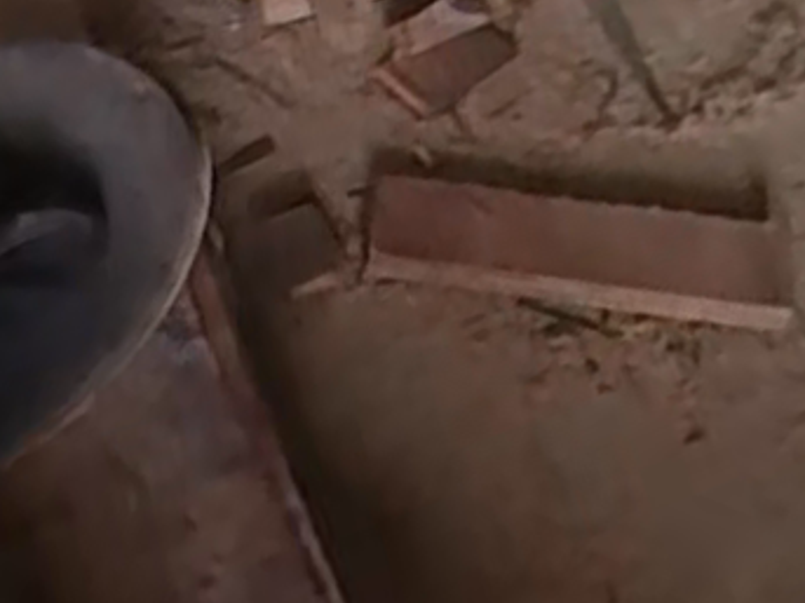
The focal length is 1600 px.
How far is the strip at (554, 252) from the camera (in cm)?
57.7
